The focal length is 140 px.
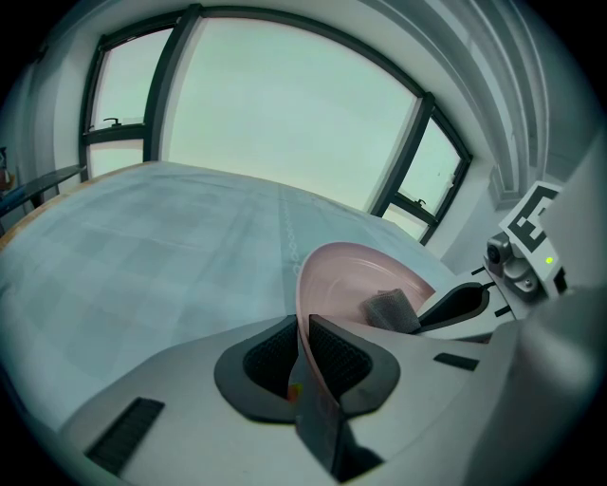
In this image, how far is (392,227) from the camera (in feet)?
2.17

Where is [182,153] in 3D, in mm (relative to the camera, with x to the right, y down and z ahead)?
(-772, -578, 662)

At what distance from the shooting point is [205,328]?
0.293 ft

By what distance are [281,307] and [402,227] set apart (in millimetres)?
1515

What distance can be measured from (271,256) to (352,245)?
4.83 inches

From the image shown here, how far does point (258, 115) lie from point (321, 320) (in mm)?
1001

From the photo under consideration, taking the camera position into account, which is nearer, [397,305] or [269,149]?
[397,305]

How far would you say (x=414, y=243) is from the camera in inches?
22.41

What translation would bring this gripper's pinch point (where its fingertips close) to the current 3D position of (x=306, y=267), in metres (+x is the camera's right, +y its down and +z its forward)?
(-0.004, -0.029, 0.037)

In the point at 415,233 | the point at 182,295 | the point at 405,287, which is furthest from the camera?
the point at 415,233

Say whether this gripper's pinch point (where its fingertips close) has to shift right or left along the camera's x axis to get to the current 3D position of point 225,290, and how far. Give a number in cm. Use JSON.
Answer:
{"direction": "left", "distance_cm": 8.3}

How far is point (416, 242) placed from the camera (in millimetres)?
606

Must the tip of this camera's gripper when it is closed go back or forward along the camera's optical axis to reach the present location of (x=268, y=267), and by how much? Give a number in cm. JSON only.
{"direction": "forward", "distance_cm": 6.0}

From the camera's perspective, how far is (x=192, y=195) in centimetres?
25.8

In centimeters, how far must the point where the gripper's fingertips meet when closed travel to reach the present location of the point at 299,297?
1.6

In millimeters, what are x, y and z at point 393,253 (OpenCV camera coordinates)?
(245, 29, 352)

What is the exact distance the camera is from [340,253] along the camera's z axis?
204mm

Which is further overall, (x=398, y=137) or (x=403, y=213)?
(x=403, y=213)

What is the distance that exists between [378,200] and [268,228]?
3.375 feet

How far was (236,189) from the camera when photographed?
36.8cm

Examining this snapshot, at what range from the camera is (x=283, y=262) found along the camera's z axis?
18.6 cm

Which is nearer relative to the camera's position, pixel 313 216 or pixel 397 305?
pixel 397 305

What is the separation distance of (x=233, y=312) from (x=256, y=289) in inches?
1.31

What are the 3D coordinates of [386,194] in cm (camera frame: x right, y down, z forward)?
(61.7, -36.6, 94.3)

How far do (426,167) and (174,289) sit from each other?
158.1cm

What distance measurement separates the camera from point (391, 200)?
0.98 m

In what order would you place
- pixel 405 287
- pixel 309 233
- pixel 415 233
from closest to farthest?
1. pixel 405 287
2. pixel 309 233
3. pixel 415 233
